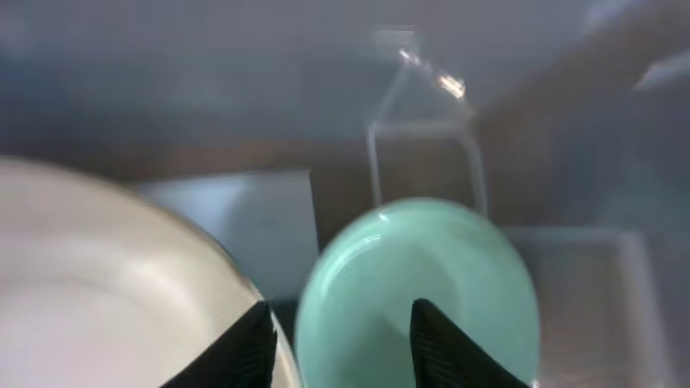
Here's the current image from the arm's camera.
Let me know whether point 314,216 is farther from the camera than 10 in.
nope
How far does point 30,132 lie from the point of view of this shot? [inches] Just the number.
7.3
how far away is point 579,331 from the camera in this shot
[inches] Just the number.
8.4
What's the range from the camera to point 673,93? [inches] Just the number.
5.3
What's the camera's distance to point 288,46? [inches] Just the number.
8.8
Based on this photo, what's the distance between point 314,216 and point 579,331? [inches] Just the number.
7.0
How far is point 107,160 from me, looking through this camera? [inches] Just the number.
7.5
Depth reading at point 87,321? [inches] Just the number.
6.0
